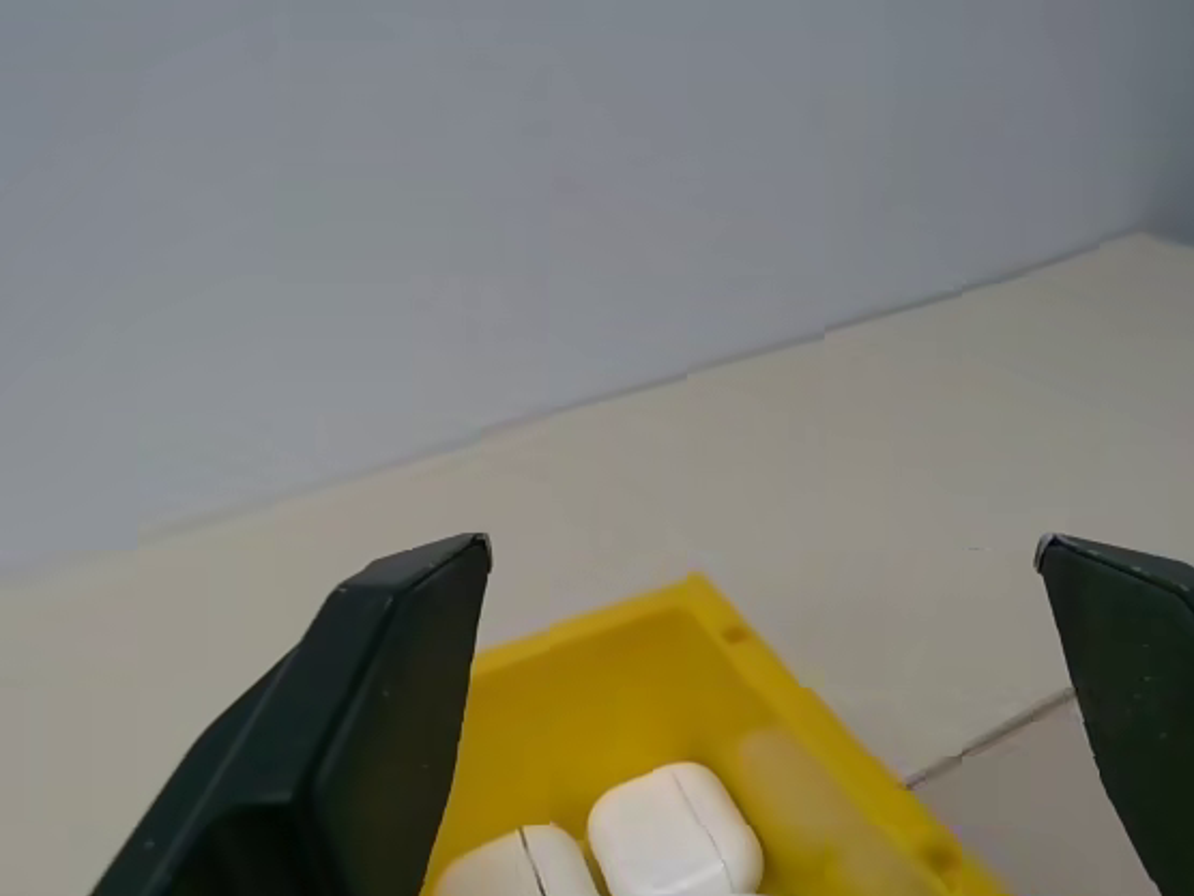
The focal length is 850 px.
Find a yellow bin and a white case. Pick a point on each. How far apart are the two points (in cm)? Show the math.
Yellow bin: at (660, 677), depth ≈ 25.8 cm
White case: at (675, 849), depth ≈ 23.4 cm
Difference in the image plane ≈ 4.4 cm
Depth difference = 25.8 - 23.4 = 2.4 cm
Straight-line distance = √(difference in the image plane² + depth difference²) = √(4.4² + 2.4²) = 5.0 cm
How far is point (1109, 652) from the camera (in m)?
0.088
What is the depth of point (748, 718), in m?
0.229
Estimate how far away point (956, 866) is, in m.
0.166
